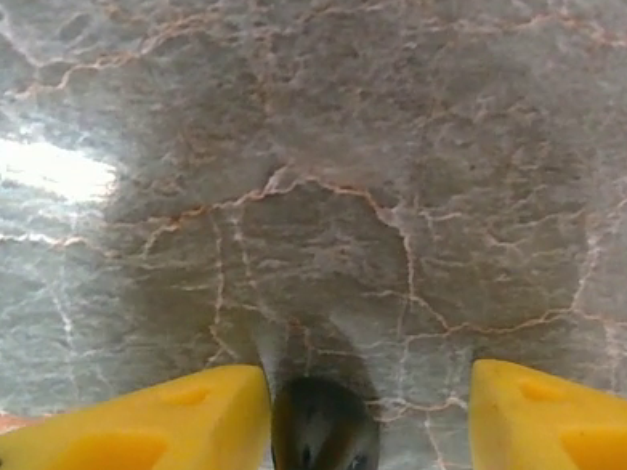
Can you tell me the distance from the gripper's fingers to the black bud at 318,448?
13 mm
